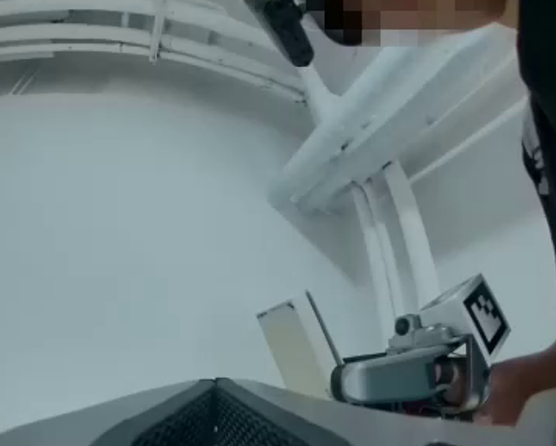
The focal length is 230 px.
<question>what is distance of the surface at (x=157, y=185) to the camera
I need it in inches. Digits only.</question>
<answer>40.1</answer>
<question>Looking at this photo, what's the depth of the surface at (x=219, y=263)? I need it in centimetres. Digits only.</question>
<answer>99.6</answer>
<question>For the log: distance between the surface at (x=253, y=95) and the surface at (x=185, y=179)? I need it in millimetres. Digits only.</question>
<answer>1124</answer>
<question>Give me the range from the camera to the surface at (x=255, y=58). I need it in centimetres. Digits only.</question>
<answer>136.6</answer>
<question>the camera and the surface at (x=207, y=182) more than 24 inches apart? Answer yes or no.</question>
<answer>Yes</answer>
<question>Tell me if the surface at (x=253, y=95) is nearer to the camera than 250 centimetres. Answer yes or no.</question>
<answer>Yes</answer>
